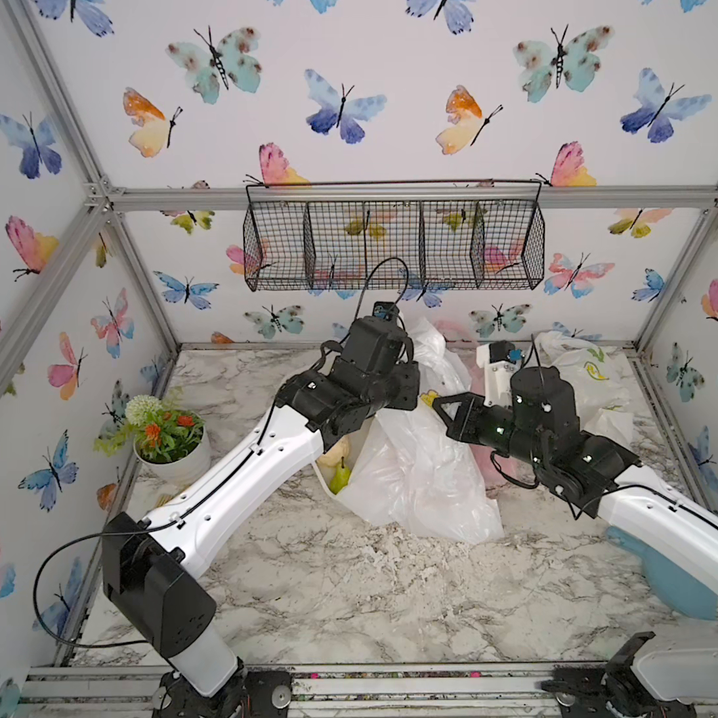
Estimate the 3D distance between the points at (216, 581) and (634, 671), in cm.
66.2
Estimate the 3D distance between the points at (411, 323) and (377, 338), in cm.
18.8
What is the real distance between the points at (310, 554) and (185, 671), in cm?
35.7
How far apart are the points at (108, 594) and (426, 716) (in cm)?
51.7
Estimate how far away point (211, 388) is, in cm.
115.3
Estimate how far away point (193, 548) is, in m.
0.432
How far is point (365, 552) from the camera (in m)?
0.905
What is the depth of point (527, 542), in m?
0.917
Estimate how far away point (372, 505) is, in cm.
83.3
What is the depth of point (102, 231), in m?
0.976
